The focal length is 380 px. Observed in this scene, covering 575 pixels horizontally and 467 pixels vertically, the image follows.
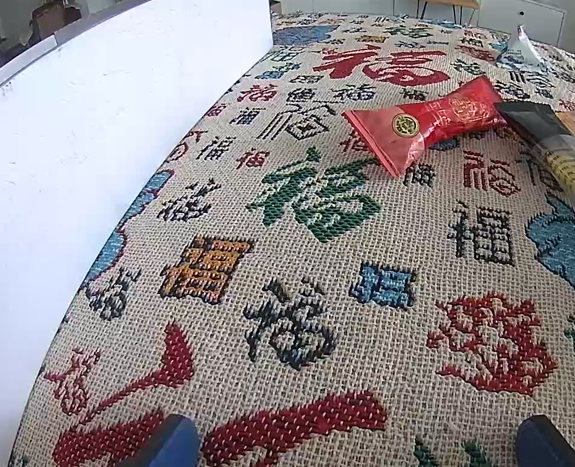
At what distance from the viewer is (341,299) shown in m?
0.14

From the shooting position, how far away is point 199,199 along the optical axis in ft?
0.64

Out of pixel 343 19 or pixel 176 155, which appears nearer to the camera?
pixel 176 155

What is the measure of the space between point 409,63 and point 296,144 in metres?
0.18

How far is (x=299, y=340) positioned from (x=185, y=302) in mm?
51

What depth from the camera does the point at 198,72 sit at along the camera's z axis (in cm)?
25.1

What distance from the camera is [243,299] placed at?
0.468 feet

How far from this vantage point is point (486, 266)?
0.14 metres

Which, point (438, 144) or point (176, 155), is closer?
point (438, 144)

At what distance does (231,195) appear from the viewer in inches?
7.58

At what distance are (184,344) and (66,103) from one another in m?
0.12

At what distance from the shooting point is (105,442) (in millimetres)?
107

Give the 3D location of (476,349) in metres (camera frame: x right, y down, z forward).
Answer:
(0.064, 0.038, 0.112)

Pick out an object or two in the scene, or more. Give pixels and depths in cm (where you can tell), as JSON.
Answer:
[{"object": "bench", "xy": [326, 282], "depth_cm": 14.2}, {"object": "tall white flat board", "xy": [15, 185]}, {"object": "red foil snack packet", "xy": [429, 127], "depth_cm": 18.2}]

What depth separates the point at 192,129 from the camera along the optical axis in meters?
0.26

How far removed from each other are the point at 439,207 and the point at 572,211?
77 mm

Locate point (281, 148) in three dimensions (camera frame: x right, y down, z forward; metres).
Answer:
(-0.005, -0.050, 0.218)

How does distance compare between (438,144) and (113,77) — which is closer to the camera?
(113,77)
